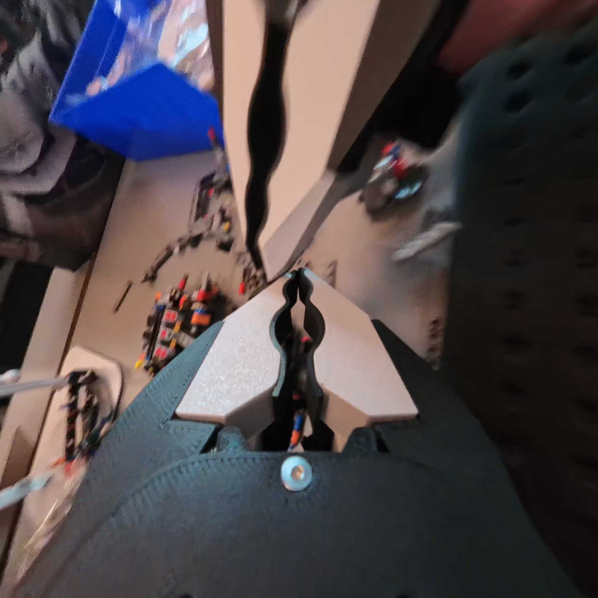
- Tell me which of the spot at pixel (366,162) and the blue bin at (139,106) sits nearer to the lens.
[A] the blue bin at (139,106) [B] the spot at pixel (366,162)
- B
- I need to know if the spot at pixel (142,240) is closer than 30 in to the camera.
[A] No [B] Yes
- B
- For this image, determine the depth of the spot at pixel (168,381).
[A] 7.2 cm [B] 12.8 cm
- A
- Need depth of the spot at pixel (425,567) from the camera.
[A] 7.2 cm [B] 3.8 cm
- B
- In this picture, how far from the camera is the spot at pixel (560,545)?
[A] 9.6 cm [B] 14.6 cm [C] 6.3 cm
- A
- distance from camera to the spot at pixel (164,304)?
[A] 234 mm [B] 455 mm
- A
